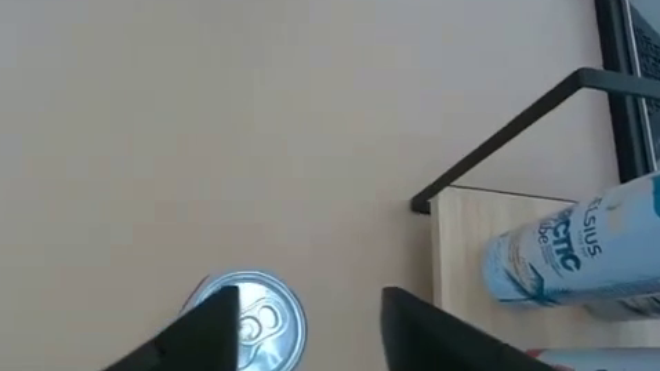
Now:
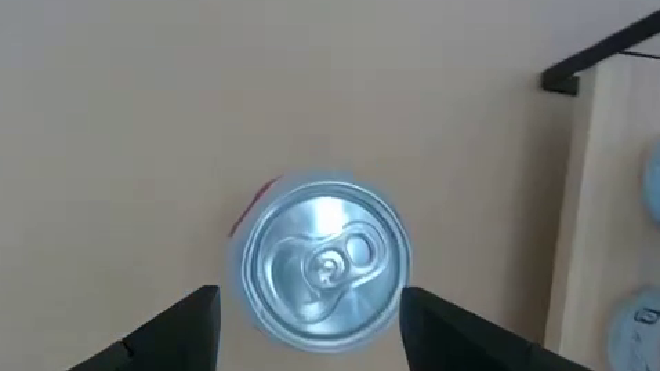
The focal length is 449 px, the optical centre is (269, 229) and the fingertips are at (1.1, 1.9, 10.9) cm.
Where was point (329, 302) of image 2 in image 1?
[249, 355]
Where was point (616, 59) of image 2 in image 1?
[448, 191]
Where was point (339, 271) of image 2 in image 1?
[255, 332]
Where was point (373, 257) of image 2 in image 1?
[278, 321]
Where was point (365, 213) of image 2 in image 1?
[270, 291]
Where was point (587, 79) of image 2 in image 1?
[434, 203]
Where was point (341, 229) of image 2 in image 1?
[255, 303]
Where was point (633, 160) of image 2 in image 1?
[473, 259]
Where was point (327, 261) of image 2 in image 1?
[246, 325]
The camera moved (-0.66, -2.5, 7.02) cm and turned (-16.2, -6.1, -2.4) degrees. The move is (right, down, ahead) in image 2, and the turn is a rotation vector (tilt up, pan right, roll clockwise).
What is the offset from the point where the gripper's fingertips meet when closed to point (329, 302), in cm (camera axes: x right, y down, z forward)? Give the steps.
In image 1: (249, 355)
Lens distortion: small
With the camera's turn undone = (249, 355) rotated by (16.2, 6.1, 2.4) degrees = (295, 225)
Parallax in y = 225 - 302 = -77 px
Pixels from centre = 225 - 229 = -4 px
Depth = (focal length * move down - pixels from centre * move ahead) / parallax = (449 * (-2.5) - (-4) * 7.02) / (-77) = (-1122.5 - (-28.08)) / (-77) = -1094.42 / (-77) = 14.2 cm
Right of the camera = (x - centre x) * depth / focal length = (329 - 269) * 14.2 / 449 = 1.9 cm
Down from the camera = (y - centre y) * depth / focal length = (302 - 229) * 14.2 / 449 = 2.3 cm
Offset = (right, down, depth) - fingertips = (1.9, 2.3, 14.2) - (1.1, 1.9, 10.9) = (0.8, 0.4, 3.3) cm
Would the fingertips close on that exact spot? no
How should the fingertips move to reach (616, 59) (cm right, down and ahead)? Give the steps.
In image 1: (448, 191)
Lens distortion: small
With the camera's turn undone = (448, 191) rotated by (16.2, 6.1, 2.4) degrees = (525, 60)
Parallax in x = 525 - 616 = -91 px
Pixels from centre = 525 - 269 = 256 px
Depth = (focal length * move right - pixels from centre * move ahead) / parallax = (449 * (-0.66) - 256 * 7.02) / (-91) = (-296.34 - 1797.12) / (-91) = -2093.46 / (-91) = 23.0 cm
Right of the camera ~ 18.0 cm
Down from the camera ~ -8.9 cm
Offset = (right, down, depth) - fingertips = (18.0, -8.9, 23.0) - (1.1, 1.9, 10.9) = (16.9, -10.8, 12.1) cm
Would the fingertips close on that exact spot? no
